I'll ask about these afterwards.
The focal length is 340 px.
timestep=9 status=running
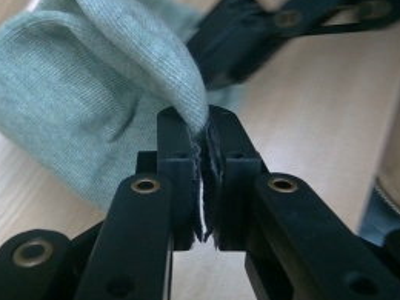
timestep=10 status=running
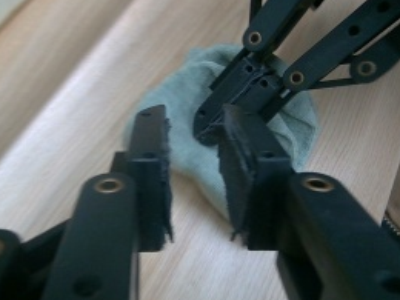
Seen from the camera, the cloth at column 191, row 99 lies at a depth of 14 cm.
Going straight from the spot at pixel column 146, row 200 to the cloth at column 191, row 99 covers 7 cm.
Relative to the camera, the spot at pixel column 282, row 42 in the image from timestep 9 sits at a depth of 11 cm.
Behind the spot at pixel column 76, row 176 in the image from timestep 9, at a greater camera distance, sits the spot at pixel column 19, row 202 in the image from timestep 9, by 2 cm.
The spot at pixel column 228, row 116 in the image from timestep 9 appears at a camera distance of 10 cm.
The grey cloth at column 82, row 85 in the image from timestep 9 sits 10 cm from the camera.
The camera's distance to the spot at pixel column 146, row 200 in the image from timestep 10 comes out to 8 cm.
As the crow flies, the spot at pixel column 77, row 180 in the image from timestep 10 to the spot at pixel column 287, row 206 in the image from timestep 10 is 10 cm.
